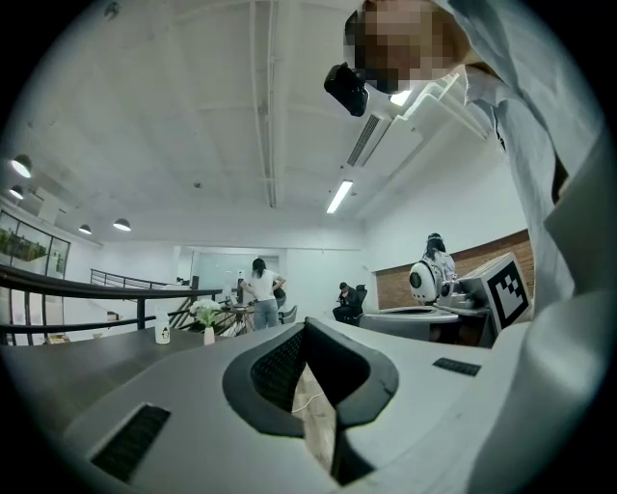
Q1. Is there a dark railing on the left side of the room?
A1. Yes, a dark railing runs along the left side.

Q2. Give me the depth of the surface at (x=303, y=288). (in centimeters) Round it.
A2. 391 cm.

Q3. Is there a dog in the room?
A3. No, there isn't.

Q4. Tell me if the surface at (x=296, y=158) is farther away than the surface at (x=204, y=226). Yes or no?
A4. No.

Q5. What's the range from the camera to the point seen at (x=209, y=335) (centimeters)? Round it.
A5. 63 cm.

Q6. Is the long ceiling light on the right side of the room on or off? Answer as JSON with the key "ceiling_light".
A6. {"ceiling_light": "on"}

